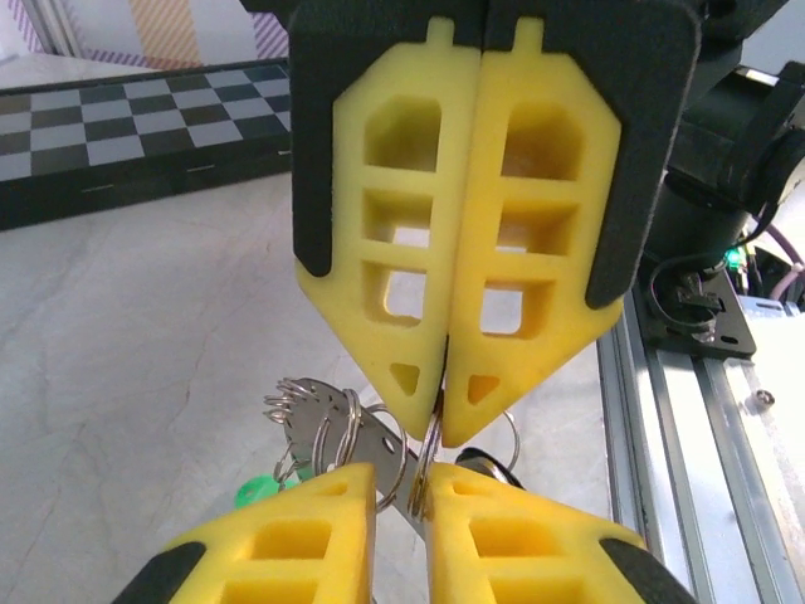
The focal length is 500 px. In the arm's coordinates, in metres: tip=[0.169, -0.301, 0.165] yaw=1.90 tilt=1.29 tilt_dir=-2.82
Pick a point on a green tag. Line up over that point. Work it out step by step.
Green tag: pixel (258, 488)
Going straight down, the gripper lands at: (399, 490)
Gap right in the picture ≈ -0.059 m
Gap up in the picture ≈ 0.068 m
Picture right, in the arm's axes = (cos(yaw), sin(yaw)) = (cos(1.90), sin(1.90)) = (-0.323, 0.946)
Picture up, in the arm's axes = (-sin(yaw), cos(yaw)) = (-0.946, -0.323)
Move = gap right * picture right + gap up * picture up = -0.059 * (-0.323, 0.946) + 0.068 * (-0.946, -0.323) = (-0.045, -0.078) m
Goal = tip + move = (0.169, -0.301) + (-0.045, -0.078) = (0.124, -0.379) m
Length of the move = sqrt((-0.045)^2 + (-0.078)^2) = 0.090 m
Lined up before moving (within 0.02 m)? 0.090 >= 0.02, so no
